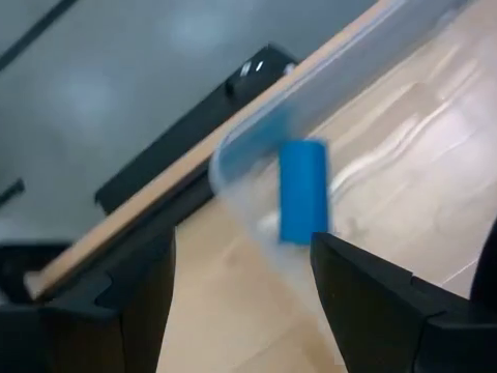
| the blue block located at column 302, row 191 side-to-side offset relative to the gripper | 4.6 centimetres to the right |
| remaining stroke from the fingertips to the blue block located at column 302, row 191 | 8.5 centimetres |
